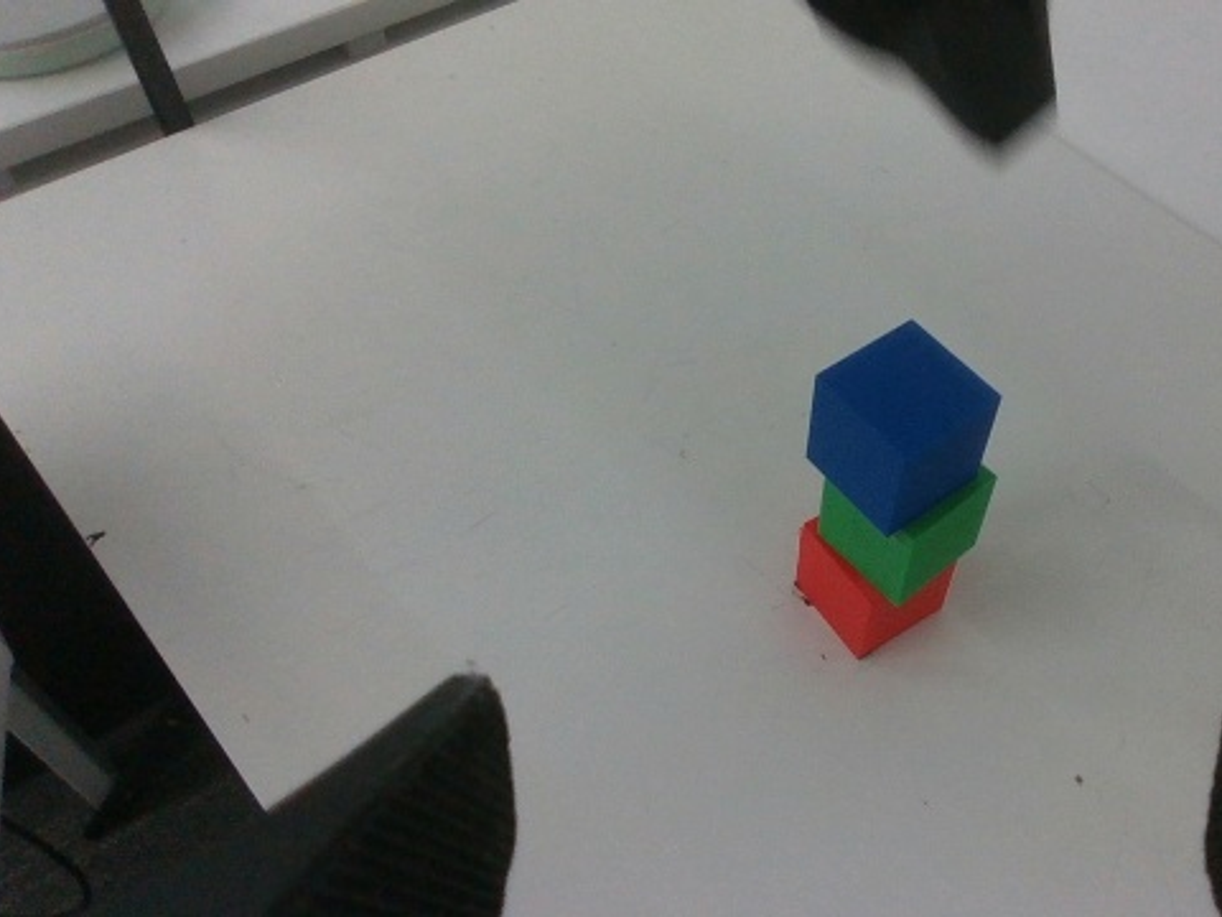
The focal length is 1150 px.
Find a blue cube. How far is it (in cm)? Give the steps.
Location: (905, 406)
Opposite edges: (839, 486), (958, 361)
Size in the image = √((958 − 839)² + (486 − 361)²) = 173 px
True size ≈ 6.7 cm
Distance from the camera = focal length × true size ÷ size in the image = 1150 × 6.7 ÷ 173 = 44.5 cm
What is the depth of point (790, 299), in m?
0.664
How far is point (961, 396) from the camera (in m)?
0.428
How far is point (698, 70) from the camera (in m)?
0.792
